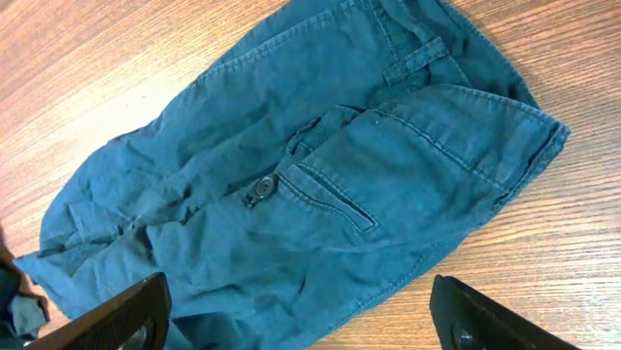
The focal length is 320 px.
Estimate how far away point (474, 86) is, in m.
0.204
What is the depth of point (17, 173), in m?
0.406
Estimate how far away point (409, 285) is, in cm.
23.8
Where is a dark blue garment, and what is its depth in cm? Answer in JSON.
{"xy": [363, 102], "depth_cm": 23.4}
